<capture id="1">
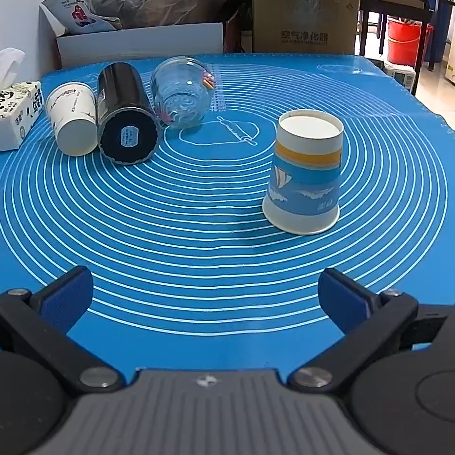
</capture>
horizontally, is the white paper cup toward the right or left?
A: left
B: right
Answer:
B
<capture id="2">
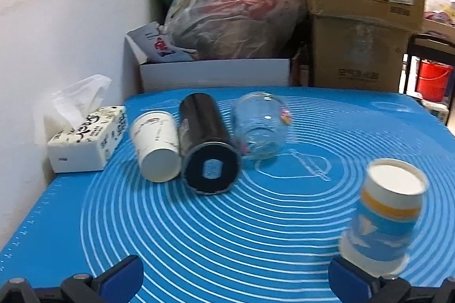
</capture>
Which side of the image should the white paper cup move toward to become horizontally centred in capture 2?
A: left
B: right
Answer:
B
